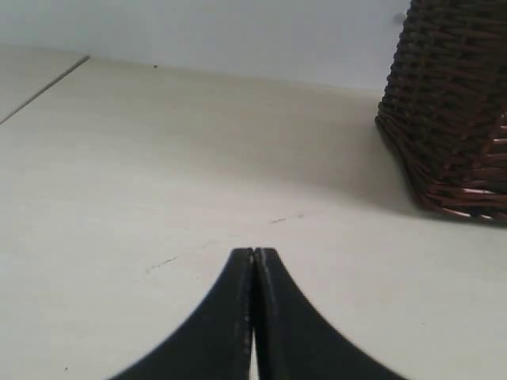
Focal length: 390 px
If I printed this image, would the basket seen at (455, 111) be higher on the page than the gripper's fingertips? Yes.
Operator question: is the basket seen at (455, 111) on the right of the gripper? Yes
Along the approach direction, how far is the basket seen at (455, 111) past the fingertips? Around 25.2 centimeters forward.
